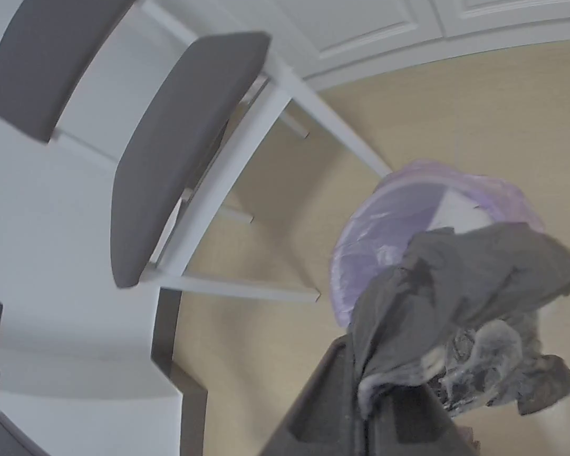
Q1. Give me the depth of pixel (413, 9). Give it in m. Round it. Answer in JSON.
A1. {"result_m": 0.44}

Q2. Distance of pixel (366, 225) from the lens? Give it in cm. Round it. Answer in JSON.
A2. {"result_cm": 35}

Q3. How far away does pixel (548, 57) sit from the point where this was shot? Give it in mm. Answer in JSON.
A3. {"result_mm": 351}

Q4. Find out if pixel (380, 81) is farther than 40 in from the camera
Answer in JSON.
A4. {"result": false}

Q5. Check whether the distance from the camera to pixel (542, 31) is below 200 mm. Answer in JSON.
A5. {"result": false}

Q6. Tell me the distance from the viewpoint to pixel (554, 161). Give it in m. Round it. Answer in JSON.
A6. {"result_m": 0.34}

